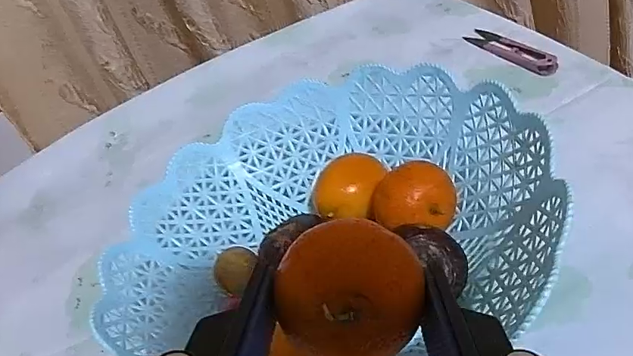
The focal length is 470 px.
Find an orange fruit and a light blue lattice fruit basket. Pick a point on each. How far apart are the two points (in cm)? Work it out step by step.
Orange fruit: pixel (418, 192), depth ≈ 20.4 cm
Light blue lattice fruit basket: pixel (220, 195), depth ≈ 26.4 cm
Gap in the image plane ≈ 10.5 cm
Depth gap = 26.4 - 20.4 = 6.0 cm
Distance = sqrt(gap in the image plane^2 + depth gap^2) = sqrt(10.5^2 + 6.0^2) = 12.1 cm
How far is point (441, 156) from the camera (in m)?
0.24
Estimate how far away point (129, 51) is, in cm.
60.9
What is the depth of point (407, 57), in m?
0.38
